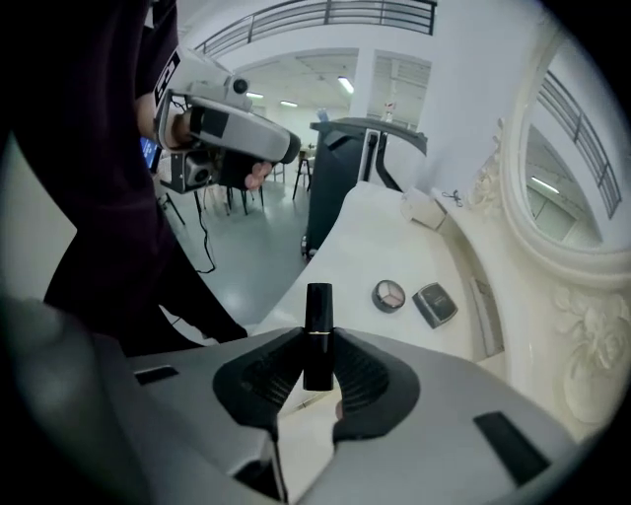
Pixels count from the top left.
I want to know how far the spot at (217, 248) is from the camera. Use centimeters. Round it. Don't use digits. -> One hundred thirty centimetres.
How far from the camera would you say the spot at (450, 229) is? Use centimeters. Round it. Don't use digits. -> Thirty-eight centimetres.
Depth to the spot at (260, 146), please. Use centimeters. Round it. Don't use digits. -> Nine centimetres.
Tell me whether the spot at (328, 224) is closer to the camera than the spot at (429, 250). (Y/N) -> N.
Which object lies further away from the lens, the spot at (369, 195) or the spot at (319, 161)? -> The spot at (319, 161).
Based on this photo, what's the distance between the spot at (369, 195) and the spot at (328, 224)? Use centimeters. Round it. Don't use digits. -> Fifty-four centimetres.
